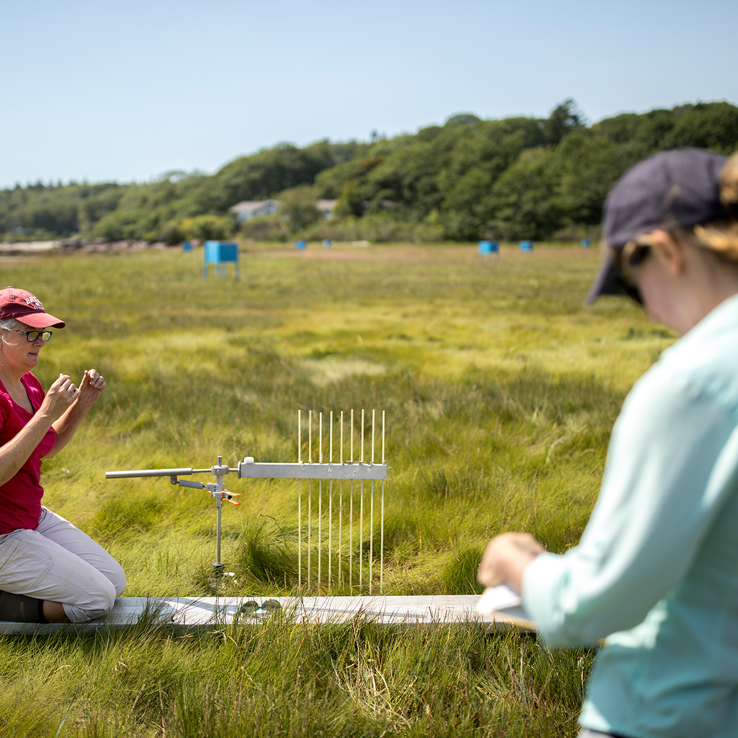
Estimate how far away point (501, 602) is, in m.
1.543
